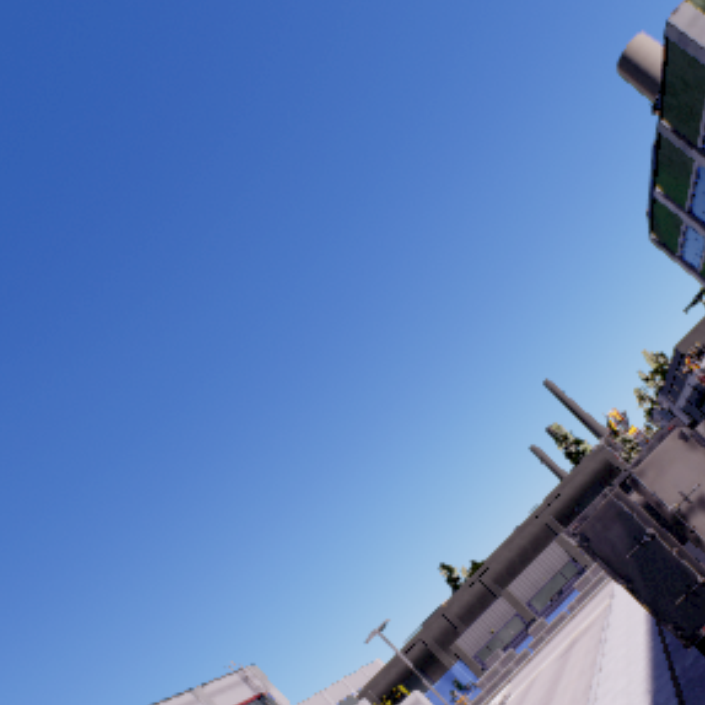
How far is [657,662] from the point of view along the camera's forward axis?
1738cm

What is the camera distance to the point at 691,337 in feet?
244

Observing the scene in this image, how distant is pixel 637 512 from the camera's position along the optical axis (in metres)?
12.2

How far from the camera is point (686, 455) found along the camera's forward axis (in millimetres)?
12646

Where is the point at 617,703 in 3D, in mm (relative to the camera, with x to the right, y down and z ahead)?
(6363, 8387, 17076)

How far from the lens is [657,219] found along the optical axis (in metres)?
51.1

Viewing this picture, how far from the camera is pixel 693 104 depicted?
117 feet

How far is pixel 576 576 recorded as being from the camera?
245 ft

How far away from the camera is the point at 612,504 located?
41.0 ft

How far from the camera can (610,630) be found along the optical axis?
104 feet
